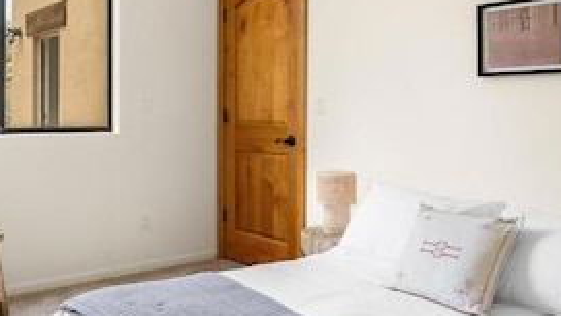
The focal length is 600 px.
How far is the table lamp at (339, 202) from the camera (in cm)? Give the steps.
Edge pixels: (336, 170), (336, 234)
Real size: about 35.0 cm
Size in pixels = 234 - 170 = 64 px
Distance = focal length * real size / size in pixels = 600 * 35.0 / 64 = 328.1 cm
